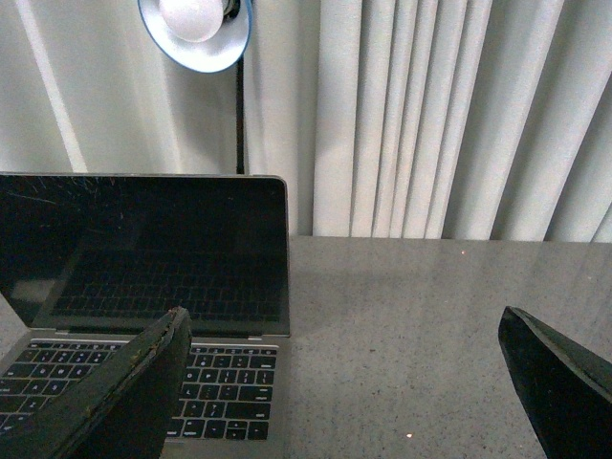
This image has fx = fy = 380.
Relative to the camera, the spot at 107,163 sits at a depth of 59 centimeters.
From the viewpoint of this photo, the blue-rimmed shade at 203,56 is 40 centimeters away.
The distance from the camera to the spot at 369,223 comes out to 62 centimeters.
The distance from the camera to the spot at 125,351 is 8 centimeters.
